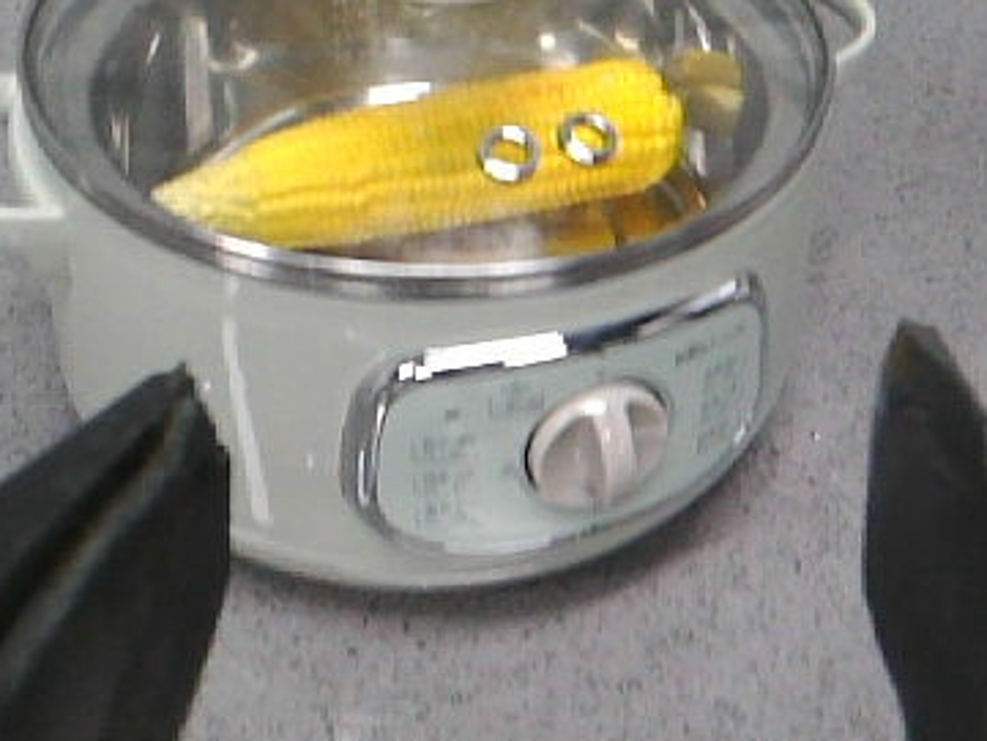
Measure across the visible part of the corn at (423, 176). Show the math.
True size ≈ 4.3 cm
Edge pixels: (409, 100), (434, 232)
Apparent size = √((434 − 409)² + (232 − 100)²) = 134 px
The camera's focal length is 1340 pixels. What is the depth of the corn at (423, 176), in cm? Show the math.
Distance from the camera = focal length × true size ÷ apparent size = 1340 × 4.3 ÷ 134 = 43.0 cm
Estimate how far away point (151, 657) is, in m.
0.10
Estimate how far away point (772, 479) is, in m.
0.45
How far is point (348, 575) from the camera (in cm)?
37.2
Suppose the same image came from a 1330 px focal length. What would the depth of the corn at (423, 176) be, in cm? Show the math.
Distance from the camera = focal length × true size ÷ apparent size = 1330 × 4.3 ÷ 134 = 42.7 cm
